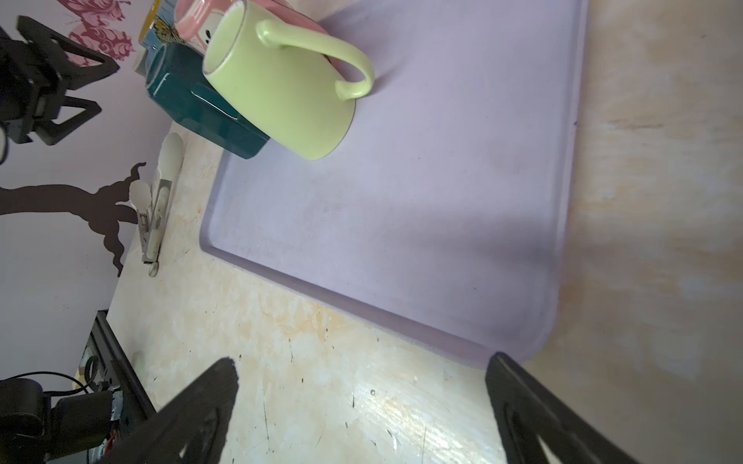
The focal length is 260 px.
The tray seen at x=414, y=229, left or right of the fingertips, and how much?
3.4 cm to the right
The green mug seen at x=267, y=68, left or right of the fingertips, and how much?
6.8 cm to the left
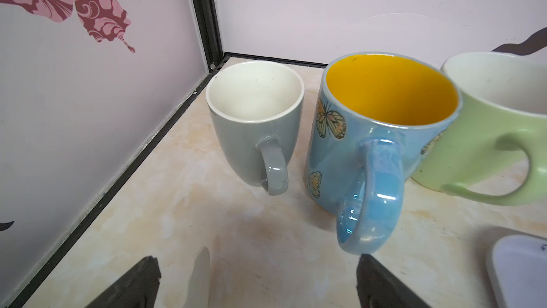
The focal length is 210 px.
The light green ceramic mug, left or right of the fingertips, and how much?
16.5 cm to the right
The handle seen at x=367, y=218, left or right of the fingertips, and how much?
6.0 cm to the right
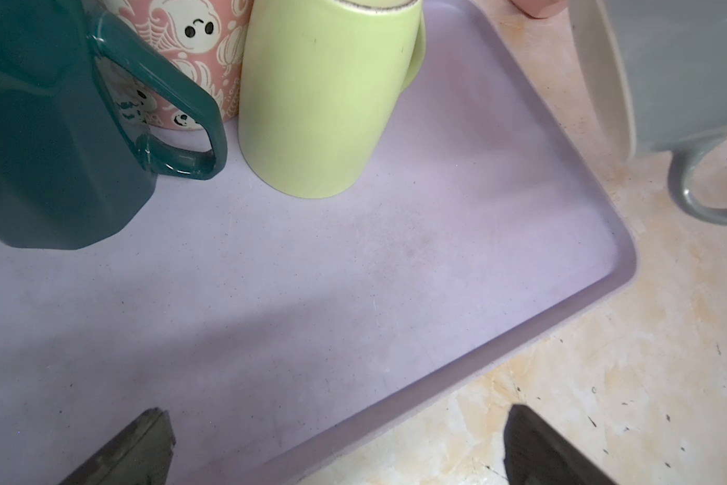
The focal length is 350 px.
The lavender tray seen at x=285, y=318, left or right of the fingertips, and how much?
2.4 cm to the left
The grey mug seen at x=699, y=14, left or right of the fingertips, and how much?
11.9 cm to the right
